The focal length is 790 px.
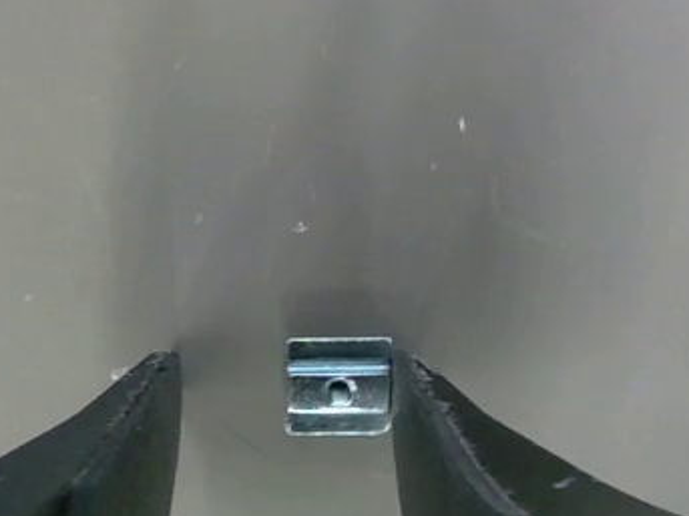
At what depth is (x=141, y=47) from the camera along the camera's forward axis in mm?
136

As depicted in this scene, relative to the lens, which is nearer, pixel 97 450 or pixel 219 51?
pixel 97 450

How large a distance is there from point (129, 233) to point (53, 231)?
0.047 feet

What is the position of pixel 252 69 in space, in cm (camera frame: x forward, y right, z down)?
(13.9, -1.7, -3.3)

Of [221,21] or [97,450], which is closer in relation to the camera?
[97,450]

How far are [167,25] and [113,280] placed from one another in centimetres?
4.8

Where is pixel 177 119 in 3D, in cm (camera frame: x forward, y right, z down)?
(13.9, -3.0, -2.5)

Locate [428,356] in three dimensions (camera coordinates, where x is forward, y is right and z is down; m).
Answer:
(0.152, 0.016, 0.019)

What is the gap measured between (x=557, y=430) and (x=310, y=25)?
0.298 feet

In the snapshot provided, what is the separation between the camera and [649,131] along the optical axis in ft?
0.48

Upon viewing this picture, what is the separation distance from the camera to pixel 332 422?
152 millimetres

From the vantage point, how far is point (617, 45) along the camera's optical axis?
14.3 cm

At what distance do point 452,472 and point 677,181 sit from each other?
8.4cm

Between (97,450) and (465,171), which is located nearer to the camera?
(97,450)

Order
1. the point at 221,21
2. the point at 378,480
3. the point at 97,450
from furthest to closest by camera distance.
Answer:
the point at 378,480, the point at 221,21, the point at 97,450

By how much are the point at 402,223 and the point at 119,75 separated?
5.8 cm

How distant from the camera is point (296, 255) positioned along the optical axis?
0.480ft

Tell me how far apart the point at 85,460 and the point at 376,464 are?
7.8cm

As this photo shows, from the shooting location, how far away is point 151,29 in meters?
0.14

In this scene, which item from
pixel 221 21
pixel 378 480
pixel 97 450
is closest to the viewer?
pixel 97 450

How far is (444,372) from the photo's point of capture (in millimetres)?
153

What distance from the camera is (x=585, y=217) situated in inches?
5.86

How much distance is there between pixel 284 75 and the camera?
13.9 cm
